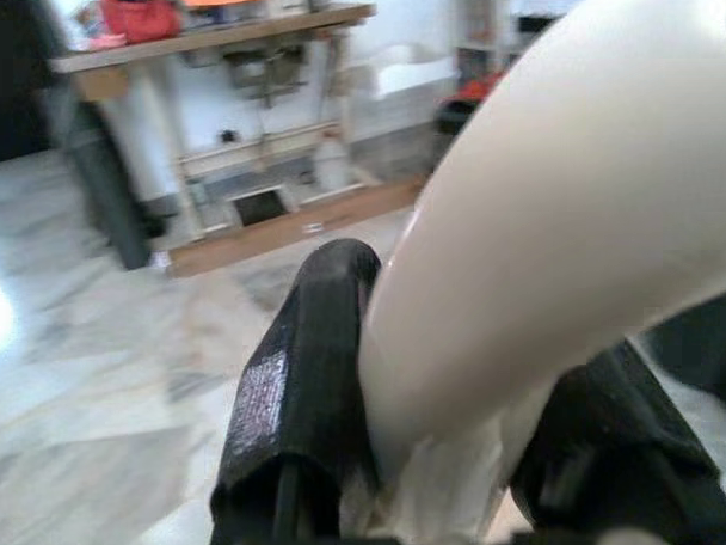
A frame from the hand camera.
foreground pick, pixel x=197, y=400 vs pixel x=499, y=246	pixel x=499, y=246
depth at pixel x=448, y=507	2.7 in
closer to viewer pixel x=67, y=444 vs pixel x=635, y=170	pixel x=635, y=170
